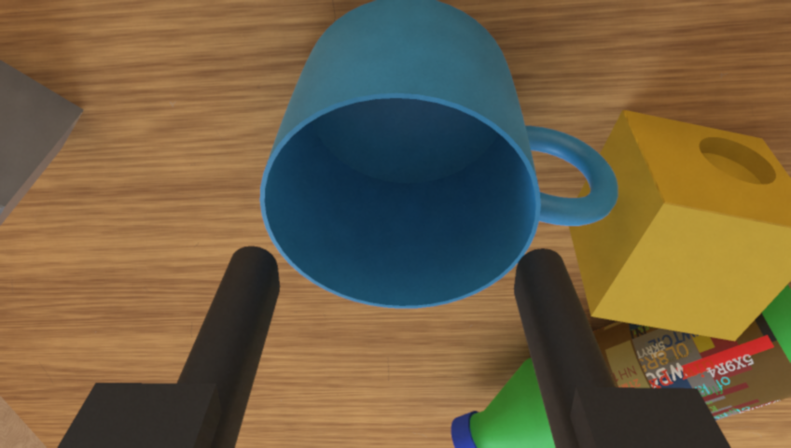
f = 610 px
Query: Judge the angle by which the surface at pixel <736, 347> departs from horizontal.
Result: approx. 52°
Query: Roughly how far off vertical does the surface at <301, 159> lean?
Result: approx. 2°
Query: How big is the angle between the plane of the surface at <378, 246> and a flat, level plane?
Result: approx. 89°
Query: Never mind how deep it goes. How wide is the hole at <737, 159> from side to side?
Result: approx. 3.1 cm
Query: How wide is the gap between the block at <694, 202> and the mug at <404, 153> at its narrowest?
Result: approx. 0.9 cm
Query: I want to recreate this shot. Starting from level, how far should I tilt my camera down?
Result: approx. 48°
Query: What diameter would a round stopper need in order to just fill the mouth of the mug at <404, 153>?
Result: approx. 9.0 cm
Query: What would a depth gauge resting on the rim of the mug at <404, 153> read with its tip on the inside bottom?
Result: approx. 7.5 cm
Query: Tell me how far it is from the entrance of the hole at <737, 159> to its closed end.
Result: approx. 0.8 cm
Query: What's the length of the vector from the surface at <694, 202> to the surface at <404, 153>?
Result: approx. 12.1 cm
